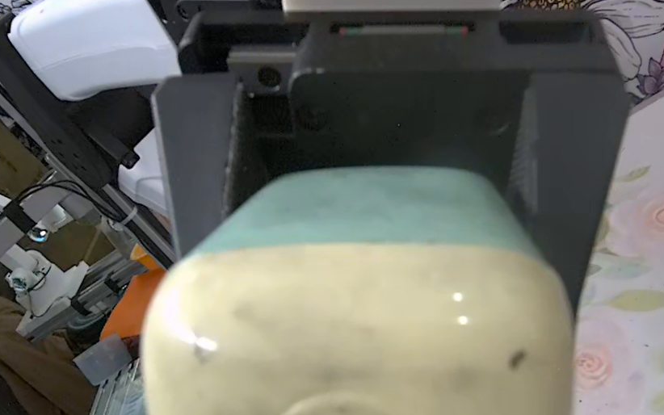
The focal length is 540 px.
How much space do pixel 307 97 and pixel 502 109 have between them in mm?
43

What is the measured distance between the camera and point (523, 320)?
58 millimetres

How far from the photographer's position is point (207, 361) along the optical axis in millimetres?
62

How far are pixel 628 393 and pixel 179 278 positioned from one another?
0.451 metres

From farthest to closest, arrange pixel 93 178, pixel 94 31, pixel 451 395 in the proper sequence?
pixel 93 178
pixel 94 31
pixel 451 395

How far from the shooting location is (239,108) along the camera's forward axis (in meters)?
0.119

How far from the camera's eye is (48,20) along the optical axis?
1.146 ft

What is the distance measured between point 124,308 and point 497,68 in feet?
3.286

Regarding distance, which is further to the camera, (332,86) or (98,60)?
(98,60)

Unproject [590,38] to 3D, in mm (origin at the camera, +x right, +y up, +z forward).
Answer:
(60, 35, 126)

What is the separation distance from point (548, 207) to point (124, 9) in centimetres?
23.5

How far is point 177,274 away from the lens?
2.72 inches

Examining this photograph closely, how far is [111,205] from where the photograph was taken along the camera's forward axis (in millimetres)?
434

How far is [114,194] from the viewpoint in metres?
0.429

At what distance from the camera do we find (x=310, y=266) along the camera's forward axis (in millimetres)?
65

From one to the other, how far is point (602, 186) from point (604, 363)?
40.8 cm

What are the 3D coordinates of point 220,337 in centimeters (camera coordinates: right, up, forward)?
(-1.3, -1.4, 6.2)

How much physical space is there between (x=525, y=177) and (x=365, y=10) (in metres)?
0.054

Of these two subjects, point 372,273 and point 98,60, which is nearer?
point 372,273

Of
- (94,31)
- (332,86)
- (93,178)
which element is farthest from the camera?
(93,178)

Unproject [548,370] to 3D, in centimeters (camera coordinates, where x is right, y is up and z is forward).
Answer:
(2.5, -1.7, 5.8)

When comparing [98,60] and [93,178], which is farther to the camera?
[93,178]

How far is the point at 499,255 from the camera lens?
2.51 inches
